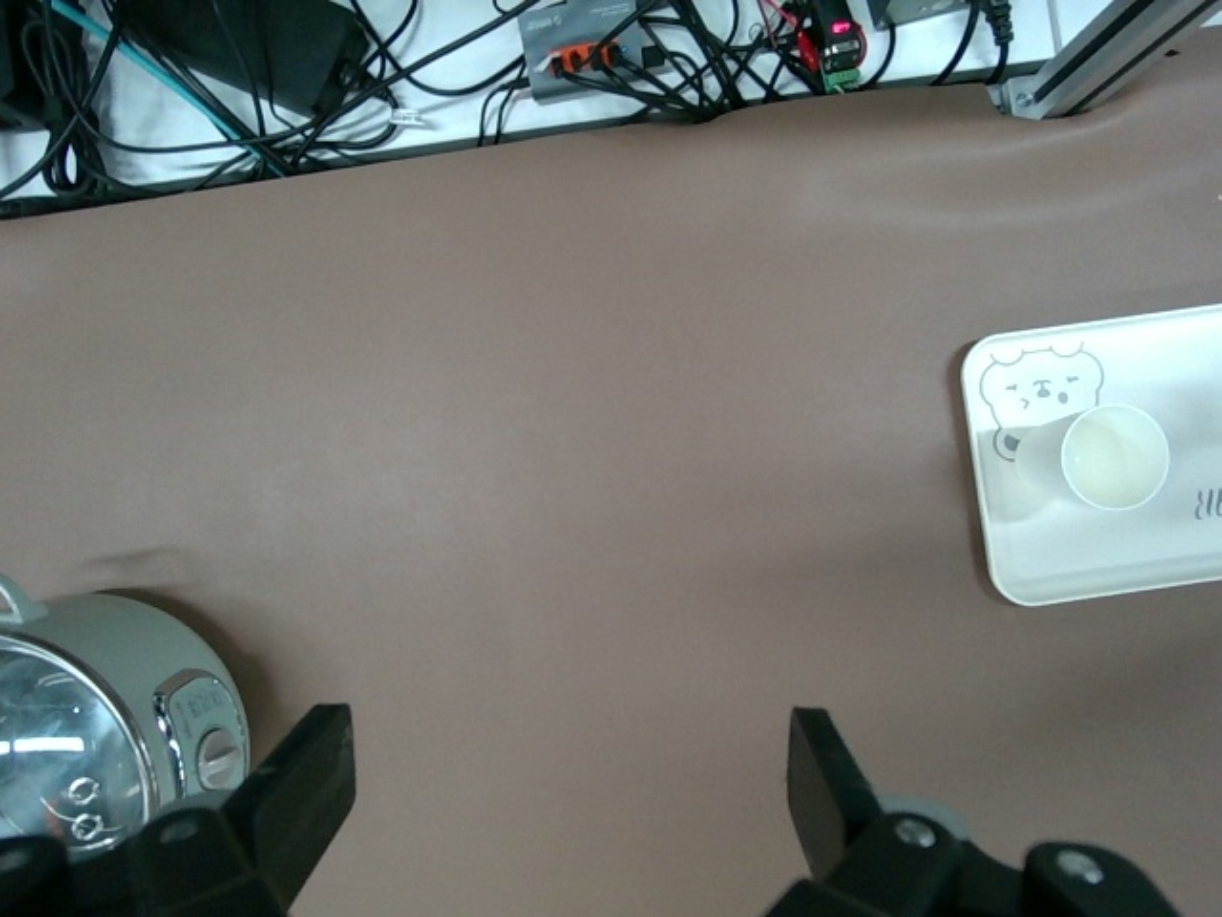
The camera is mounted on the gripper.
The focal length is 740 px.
How wide does the cup measure? Use a full sentence. A gripper closing on the cup needs an opening of about 71 millimeters.
What is the Euclidean distance between the cup at (1100, 457) and the silver rice cooker at (121, 707)? Use a full sentence. distance from the cup at (1100, 457) to the silver rice cooker at (121, 707) is roughly 687 millimeters
Camera-wise, the silver rice cooker or the tray, which is closer? Use a full sentence. Comparing the silver rice cooker with the tray, the nearer to the camera is the silver rice cooker.
